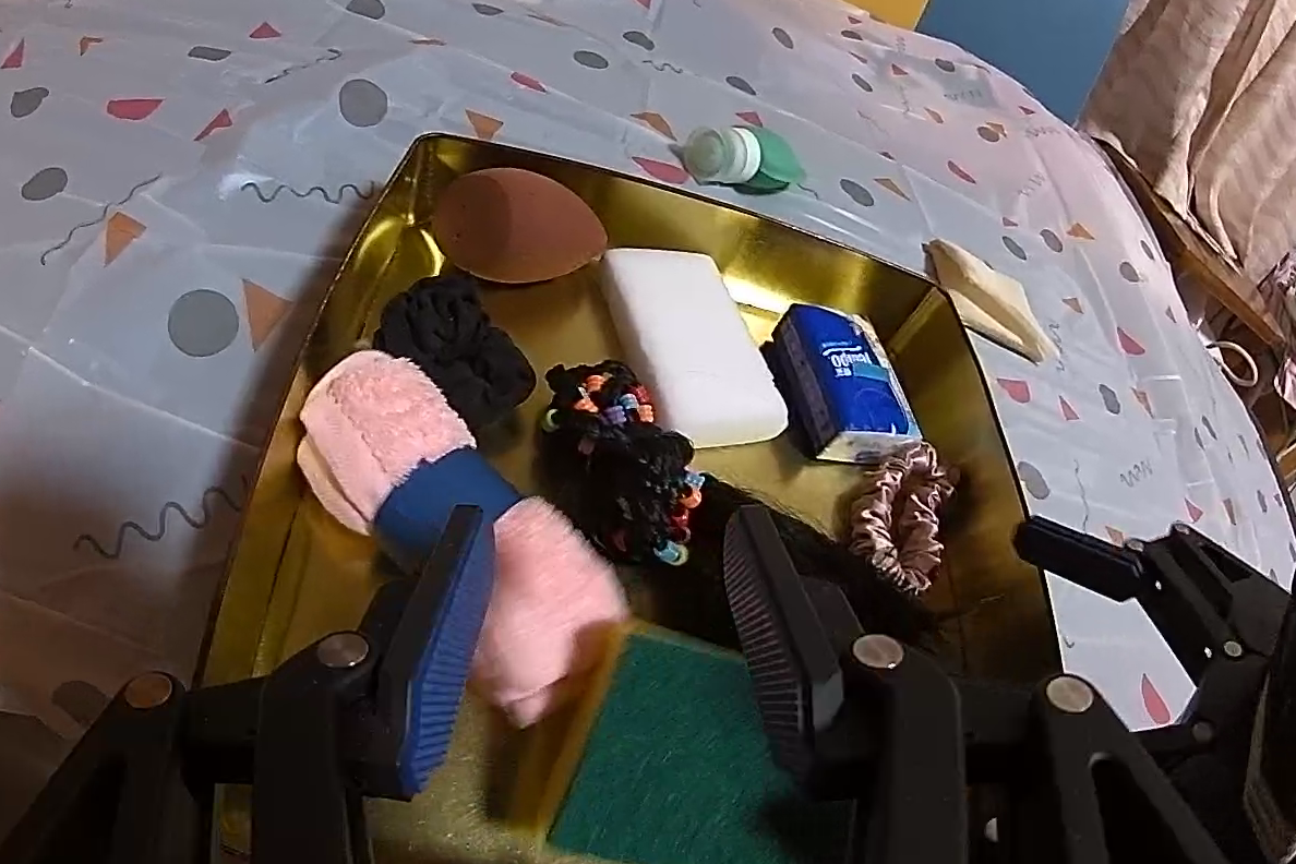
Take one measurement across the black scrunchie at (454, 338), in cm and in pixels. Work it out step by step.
True span ≈ 5.9 cm
Edge pixels: (399, 292), (524, 402)
Span in the image = √((524 - 399)² + (402 - 292)²) = 167 px
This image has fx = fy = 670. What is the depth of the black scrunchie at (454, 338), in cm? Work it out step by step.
Depth = focal length · true span / span in the image = 670 · 5.9 / 167 = 23.7 cm
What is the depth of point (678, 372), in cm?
25.8
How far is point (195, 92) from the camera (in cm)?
32.4
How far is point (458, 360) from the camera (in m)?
0.229
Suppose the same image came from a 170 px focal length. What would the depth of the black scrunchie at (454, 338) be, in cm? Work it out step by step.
Depth = focal length · true span / span in the image = 170 · 5.9 / 167 = 6.0 cm
